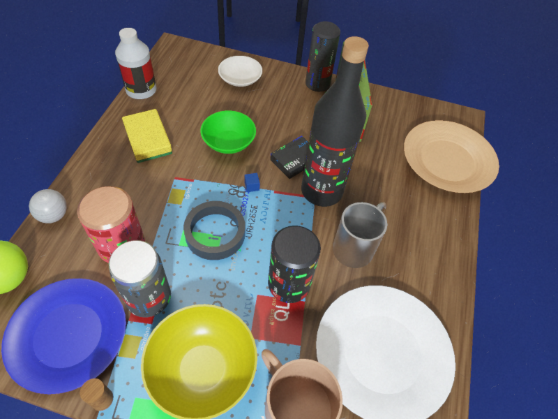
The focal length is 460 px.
am i right that the can at <293, 263> is further from camera than the ball at <47, 206>
no
How far does the bottle at <135, 65> lie from the point of view of this shot? [millimetres]
around 848 mm
Estimate the distance that separates point <116, 72> and the bottle at <135, 65>. [millimetres]
around 1510 mm
Point <39, 188>: more than 1000 mm from the lens or not?
yes
Is the camera more than 1000 mm away from point <227, 367>?
no
How far is point <450, 78> from me, looking through this camera? [millimetres]
around 2340 mm
Depth estimate for point <386, 283>, please. [millimetres]
around 721 mm
Say the depth of point <141, 316>. [millimetres]
around 657 mm
